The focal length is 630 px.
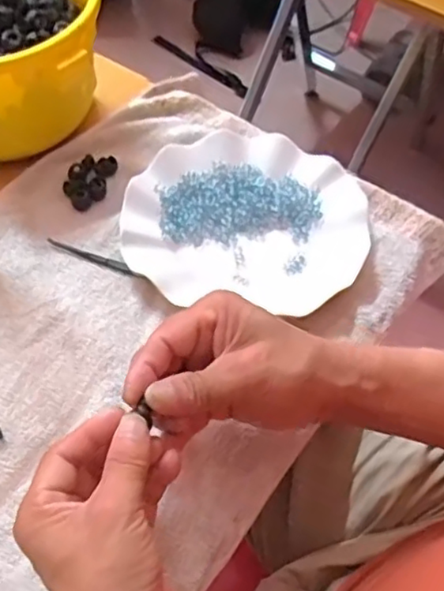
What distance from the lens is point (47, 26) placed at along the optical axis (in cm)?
53.2

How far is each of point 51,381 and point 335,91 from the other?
3.858 ft

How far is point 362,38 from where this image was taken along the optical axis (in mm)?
1360

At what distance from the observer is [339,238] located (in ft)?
1.728

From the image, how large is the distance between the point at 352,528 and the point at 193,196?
0.937ft

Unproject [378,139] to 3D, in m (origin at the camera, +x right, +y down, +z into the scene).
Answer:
(0.323, -0.316, 1.483)

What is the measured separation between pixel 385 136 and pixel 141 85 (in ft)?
3.064

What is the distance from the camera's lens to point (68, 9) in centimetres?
55.8

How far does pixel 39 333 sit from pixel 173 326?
14.1 cm

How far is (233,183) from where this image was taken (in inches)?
21.27

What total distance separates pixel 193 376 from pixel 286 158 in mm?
270

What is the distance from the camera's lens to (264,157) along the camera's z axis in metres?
0.561

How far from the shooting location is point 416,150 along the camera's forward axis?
1493 millimetres

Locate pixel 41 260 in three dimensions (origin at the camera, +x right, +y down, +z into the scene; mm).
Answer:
(-139, -26, 492)

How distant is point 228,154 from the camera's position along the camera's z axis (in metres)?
0.554

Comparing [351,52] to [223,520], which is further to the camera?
[351,52]

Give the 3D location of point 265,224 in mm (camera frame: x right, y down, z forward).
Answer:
(32, -52, 527)

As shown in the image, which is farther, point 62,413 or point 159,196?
point 159,196

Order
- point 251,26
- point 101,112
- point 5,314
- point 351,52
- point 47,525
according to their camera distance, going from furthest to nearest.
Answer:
point 251,26
point 351,52
point 101,112
point 5,314
point 47,525

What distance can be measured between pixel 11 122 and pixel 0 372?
7.86 inches

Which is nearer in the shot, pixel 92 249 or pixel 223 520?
pixel 223 520

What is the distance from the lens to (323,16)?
1.347m

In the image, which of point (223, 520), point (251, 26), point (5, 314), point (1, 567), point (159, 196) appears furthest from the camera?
point (251, 26)
